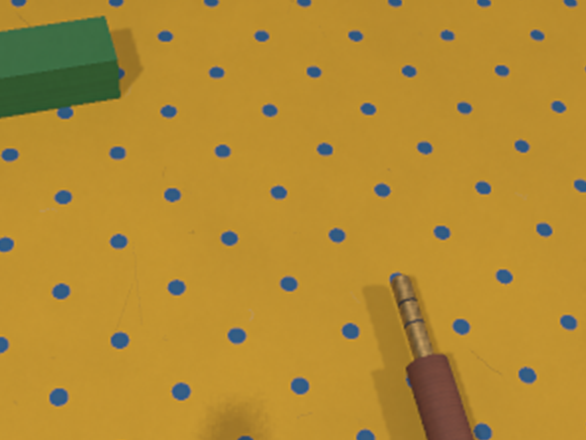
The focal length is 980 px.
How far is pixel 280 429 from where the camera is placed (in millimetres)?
281

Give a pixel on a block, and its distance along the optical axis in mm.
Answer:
(38, 68), 323 mm

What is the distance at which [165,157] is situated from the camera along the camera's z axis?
33.2 centimetres

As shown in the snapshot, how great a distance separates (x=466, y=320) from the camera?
308 mm

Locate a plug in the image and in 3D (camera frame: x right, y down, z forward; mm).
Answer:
(436,395), at (41, 50, 279)

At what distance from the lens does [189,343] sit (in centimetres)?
29.4

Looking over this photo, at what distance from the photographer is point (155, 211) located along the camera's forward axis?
320 mm
